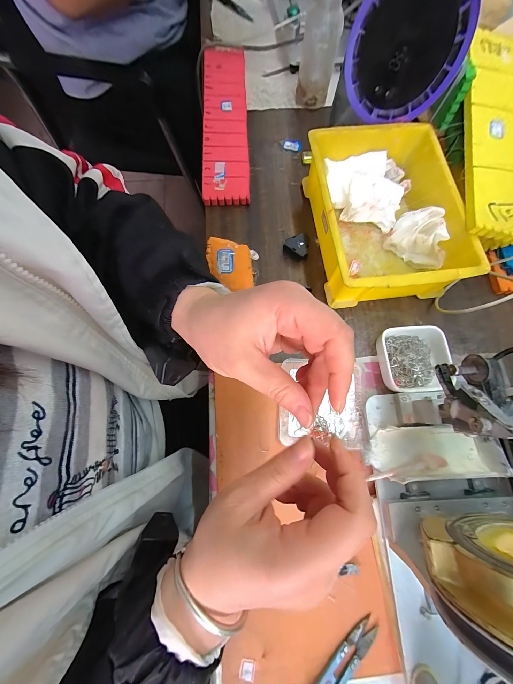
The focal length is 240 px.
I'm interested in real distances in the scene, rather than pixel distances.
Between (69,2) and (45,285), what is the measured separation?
0.723 metres

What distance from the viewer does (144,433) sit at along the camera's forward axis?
0.287 m

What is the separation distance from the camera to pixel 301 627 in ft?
0.765

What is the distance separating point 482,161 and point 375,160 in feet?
0.432

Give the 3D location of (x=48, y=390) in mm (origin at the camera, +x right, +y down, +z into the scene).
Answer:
(-152, 37, 178)

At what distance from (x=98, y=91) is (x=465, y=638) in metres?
0.999

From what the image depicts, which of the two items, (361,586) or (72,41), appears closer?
(361,586)

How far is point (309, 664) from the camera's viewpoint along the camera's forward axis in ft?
0.729

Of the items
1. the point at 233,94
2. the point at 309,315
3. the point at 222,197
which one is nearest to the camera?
the point at 309,315

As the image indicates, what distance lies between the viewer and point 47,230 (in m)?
0.158

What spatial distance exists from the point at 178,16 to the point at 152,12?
7.4 centimetres

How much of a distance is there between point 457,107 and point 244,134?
0.325 m

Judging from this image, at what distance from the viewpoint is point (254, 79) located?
1.566 feet

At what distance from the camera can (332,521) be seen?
4.57 inches

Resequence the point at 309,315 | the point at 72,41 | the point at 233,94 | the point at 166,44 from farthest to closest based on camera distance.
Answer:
the point at 166,44
the point at 72,41
the point at 233,94
the point at 309,315

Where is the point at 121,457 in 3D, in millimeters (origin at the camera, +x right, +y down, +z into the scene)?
(-140, 123, 249)

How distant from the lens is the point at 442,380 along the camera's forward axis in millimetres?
206

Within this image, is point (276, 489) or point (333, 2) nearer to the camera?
point (276, 489)

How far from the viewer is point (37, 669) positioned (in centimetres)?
13.9

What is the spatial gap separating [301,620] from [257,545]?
223mm

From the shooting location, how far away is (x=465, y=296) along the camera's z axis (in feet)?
1.139

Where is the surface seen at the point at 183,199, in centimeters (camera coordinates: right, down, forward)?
(-24.3, -47.9, 83.2)

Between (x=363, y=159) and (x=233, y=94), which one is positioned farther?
(x=233, y=94)
